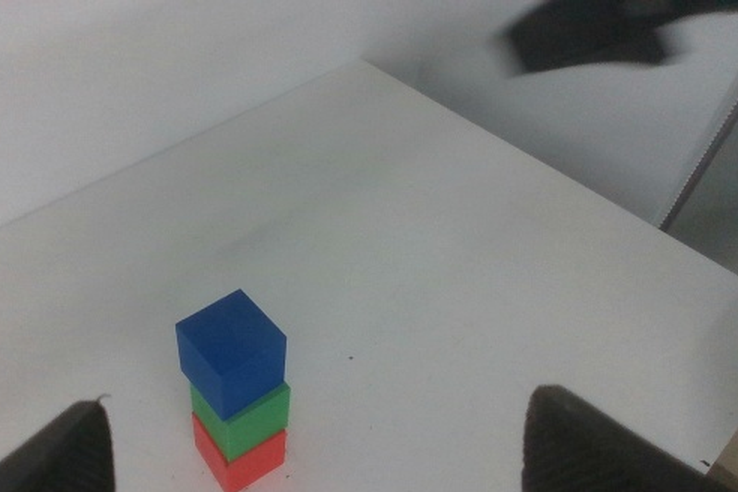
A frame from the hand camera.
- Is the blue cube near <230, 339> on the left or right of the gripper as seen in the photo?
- Left for the blue cube near <230, 339>.
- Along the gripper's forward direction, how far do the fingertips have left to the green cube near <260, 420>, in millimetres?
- 288 millimetres more.
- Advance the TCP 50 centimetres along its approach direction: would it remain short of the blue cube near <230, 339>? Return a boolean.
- False
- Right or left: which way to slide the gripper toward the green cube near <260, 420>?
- For the green cube near <260, 420>, it's left.
